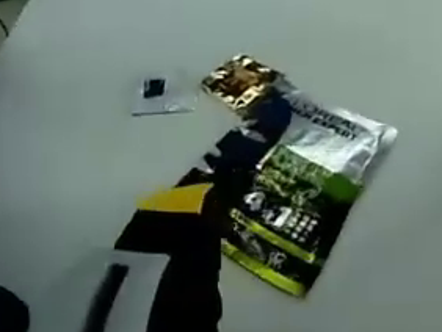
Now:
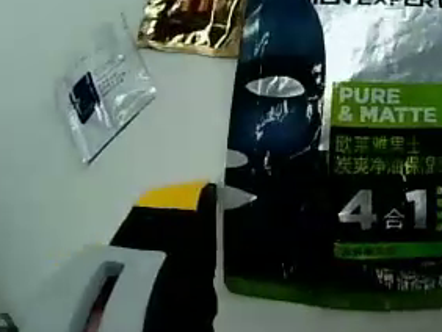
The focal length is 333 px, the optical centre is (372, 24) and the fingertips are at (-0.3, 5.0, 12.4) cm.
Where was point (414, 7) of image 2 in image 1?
[338, 133]
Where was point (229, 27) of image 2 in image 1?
[248, 103]
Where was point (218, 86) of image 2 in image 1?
[226, 123]
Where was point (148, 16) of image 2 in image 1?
[211, 76]
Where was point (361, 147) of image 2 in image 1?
[274, 176]
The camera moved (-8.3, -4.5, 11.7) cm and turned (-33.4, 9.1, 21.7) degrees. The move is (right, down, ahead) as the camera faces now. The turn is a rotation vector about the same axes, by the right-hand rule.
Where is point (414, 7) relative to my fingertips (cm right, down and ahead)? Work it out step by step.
Same point in image 1: (338, 133)
Lens distortion: small
With the camera's turn undone = (338, 133) rotated by (33.4, -9.1, -21.7) degrees = (290, -47)
Disparity in x = 290 - 414 = -124 px
Pixels from centre = 290 - 372 = -82 px
Depth = (focal length * move right - pixels from centre * move ahead) / disparity = (333 * (-8.3) - (-82) * 11.7) / (-124) = (-2763.9 - (-959.4)) / (-124) = -1804.5 / (-124) = 14.6 cm
Right of the camera = (x - centre x) * depth / focal length = (414 - 372) * 14.6 / 333 = 1.8 cm
Down from the camera = (y - centre y) * depth / focal length = (7 - 24) * 14.6 / 333 = -0.7 cm
Offset = (right, down, depth) - fingertips = (1.8, -0.7, 14.6) - (-0.3, 5.0, 12.4) = (2.1, -5.7, 2.2) cm
Between the fingers? no
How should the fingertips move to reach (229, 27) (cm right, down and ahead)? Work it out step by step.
Same point in image 1: (248, 103)
Lens distortion: too large to triangulate
Depth ≈ 14.6 cm
Right of the camera ≈ -6.7 cm
Down from the camera ≈ 0.1 cm
Offset = (right, down, depth) - fingertips = (-6.7, 0.1, 14.6) - (-0.3, 5.0, 12.4) = (-6.4, -4.9, 2.2) cm
Between the fingers? no
